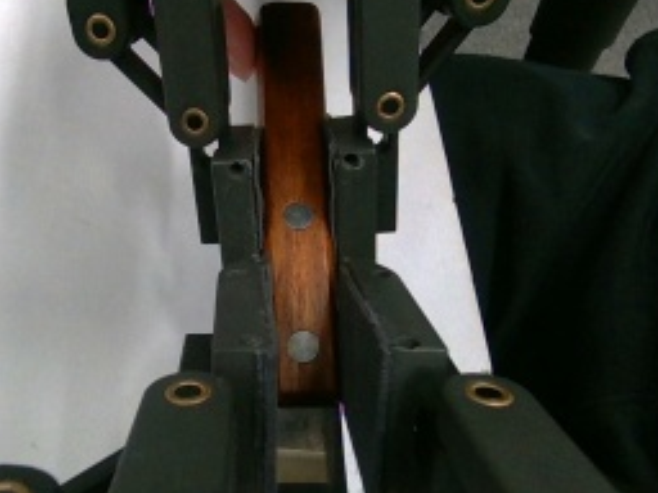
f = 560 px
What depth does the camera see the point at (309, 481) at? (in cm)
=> 8.0 cm
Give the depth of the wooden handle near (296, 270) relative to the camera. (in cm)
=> 9.3 cm
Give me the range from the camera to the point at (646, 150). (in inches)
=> 10.5 in
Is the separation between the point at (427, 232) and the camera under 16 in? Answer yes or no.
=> yes
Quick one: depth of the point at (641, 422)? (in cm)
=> 22.3 cm
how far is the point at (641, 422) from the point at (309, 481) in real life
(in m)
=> 0.189 m
